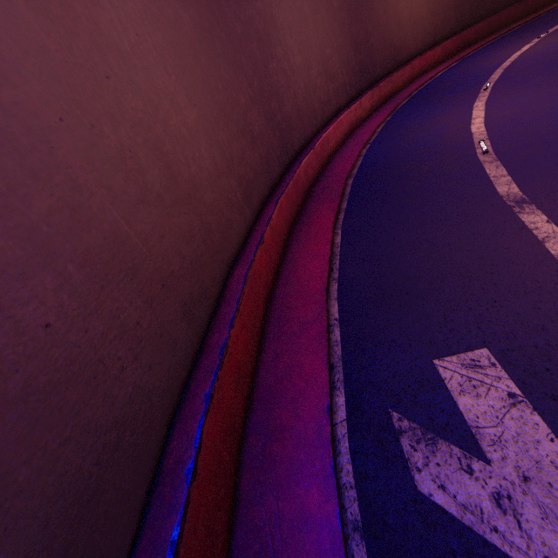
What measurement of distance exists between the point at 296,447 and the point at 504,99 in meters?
17.6

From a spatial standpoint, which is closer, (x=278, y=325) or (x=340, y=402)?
(x=340, y=402)

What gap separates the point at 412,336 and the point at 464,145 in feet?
31.9

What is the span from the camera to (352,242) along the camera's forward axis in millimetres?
8797

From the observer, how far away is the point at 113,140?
175 inches

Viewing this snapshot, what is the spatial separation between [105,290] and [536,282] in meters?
7.67

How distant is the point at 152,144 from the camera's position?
210 inches

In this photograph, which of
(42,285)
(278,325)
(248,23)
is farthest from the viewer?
(248,23)

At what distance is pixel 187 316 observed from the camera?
208 inches

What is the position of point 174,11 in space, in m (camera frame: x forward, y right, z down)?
(6.64, -2.48, -6.36)

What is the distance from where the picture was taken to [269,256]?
8367mm

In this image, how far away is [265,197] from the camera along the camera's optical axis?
10.2 m

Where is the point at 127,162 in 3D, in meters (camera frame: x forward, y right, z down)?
(4.63, -2.51, -1.93)

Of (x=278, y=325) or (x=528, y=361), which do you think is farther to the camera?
(x=278, y=325)

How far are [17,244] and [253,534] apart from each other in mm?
4786

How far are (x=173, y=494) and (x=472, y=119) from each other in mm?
17104

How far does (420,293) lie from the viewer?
250 inches

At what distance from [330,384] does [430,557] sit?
8.36ft

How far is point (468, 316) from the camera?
5523 mm

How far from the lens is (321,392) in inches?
207

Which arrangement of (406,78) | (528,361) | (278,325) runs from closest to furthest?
1. (528,361)
2. (278,325)
3. (406,78)

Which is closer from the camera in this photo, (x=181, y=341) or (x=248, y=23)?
(x=181, y=341)

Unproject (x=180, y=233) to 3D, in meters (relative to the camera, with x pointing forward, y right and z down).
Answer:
(5.58, -1.98, -0.92)
